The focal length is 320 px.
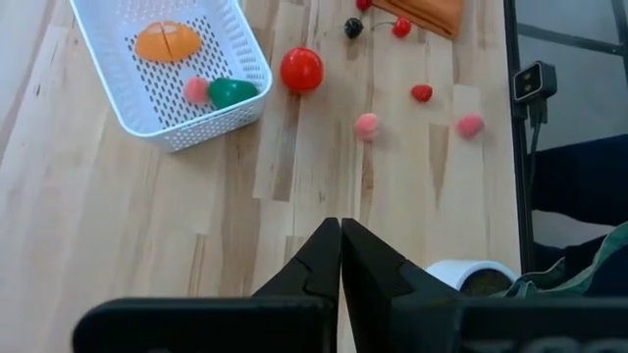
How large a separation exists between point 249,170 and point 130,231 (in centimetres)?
14.5

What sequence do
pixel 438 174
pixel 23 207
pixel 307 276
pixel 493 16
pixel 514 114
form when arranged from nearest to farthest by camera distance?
pixel 307 276
pixel 23 207
pixel 438 174
pixel 514 114
pixel 493 16

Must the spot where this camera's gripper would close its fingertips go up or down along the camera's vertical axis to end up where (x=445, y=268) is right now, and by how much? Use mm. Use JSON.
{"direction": "down", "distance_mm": 82}

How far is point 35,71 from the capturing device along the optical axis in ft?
1.184

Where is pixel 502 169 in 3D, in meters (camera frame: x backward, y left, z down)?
(-0.451, -0.267, -0.015)

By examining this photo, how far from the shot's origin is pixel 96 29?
0.332 meters

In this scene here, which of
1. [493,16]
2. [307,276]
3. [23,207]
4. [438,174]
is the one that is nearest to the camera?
[307,276]

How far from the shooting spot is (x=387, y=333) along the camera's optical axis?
0.060m

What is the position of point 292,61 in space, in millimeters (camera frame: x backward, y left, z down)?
(-384, 28, -143)

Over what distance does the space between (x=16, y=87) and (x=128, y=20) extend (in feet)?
0.474

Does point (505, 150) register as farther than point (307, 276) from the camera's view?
Yes

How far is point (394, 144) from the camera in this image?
0.427 meters

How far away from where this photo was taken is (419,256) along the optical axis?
40.2 cm

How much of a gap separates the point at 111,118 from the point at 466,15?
0.531 m

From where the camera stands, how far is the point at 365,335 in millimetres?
75

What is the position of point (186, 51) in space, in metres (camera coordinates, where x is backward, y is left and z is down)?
(-0.383, 0.157, -0.155)

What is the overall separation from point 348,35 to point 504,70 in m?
0.253

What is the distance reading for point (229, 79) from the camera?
1.202 feet

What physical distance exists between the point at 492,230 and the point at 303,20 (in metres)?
0.389

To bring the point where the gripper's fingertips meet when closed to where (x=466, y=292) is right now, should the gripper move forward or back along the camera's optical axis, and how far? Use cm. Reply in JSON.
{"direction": "forward", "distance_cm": 21.8}

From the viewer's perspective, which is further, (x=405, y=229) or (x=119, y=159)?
(x=405, y=229)

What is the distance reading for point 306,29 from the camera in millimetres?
440

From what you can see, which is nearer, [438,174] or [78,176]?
[78,176]

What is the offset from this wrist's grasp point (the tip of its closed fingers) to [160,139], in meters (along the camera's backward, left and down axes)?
(-0.196, 0.160, -0.057)

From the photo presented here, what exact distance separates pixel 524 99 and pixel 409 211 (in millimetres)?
244

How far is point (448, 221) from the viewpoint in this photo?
419mm

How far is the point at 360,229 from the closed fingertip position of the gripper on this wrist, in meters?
0.016
